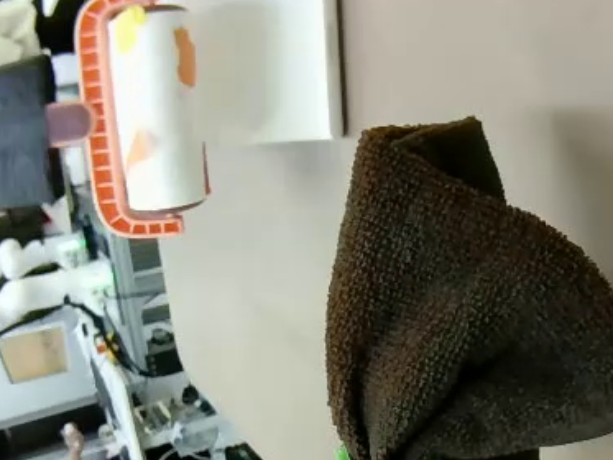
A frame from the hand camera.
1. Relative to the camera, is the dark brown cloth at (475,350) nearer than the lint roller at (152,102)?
yep
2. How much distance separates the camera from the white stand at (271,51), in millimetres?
approximately 332 mm
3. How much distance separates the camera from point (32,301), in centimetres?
approximately 195.4 cm
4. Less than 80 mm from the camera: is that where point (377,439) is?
nope
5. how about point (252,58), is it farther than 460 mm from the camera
nope
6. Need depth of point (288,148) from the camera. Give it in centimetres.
approximately 40.7 cm
